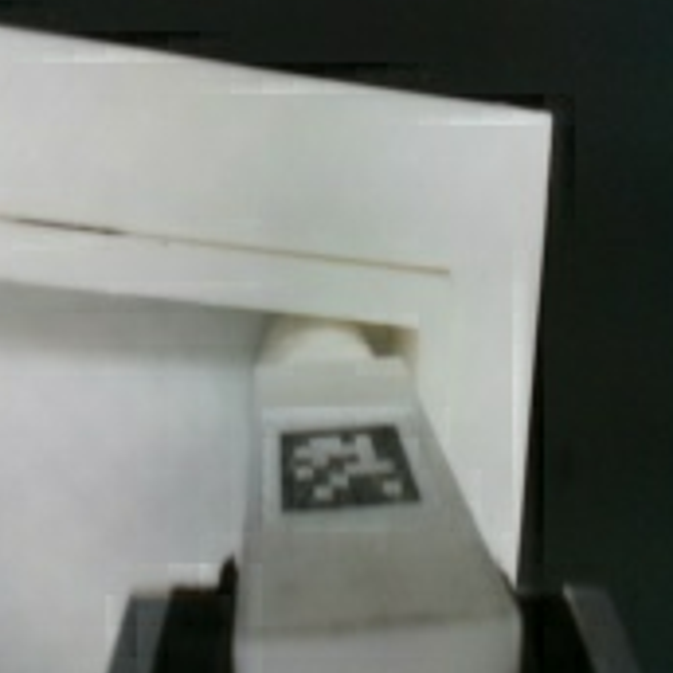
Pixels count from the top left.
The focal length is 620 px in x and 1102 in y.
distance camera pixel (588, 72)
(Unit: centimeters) 16.1
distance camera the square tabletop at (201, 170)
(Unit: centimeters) 12.4
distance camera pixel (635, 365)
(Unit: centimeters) 17.4
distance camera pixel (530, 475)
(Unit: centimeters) 17.5
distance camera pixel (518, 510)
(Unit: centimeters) 14.4
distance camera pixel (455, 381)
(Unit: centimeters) 13.7
